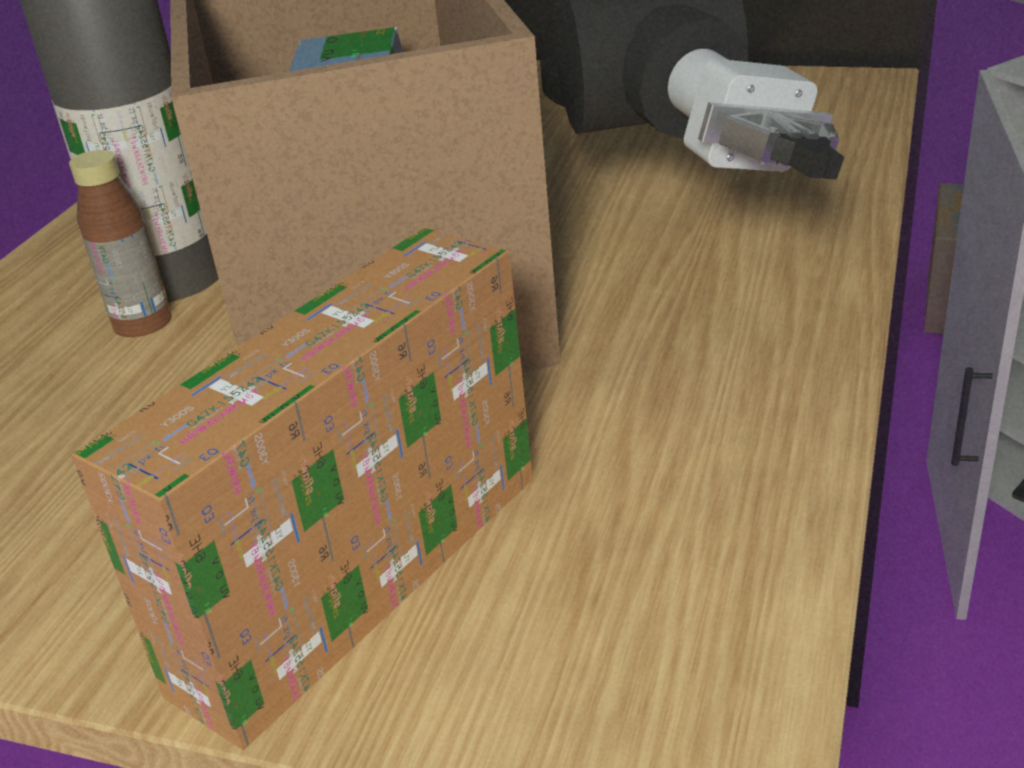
Lengthwise, the bottle @ x=119, y=247 comes in at around 0.14 m.
Along its longest axis, the box @ x=314, y=478 measures 0.23 m.
The true width of the bottle @ x=119, y=247 is 0.04 m.
The box @ x=314, y=478 lies at a distance from the bottle @ x=119, y=247 of about 0.37 m.
Of the box @ x=314, y=478 and the bottle @ x=119, y=247, nearest the camera position is the box.
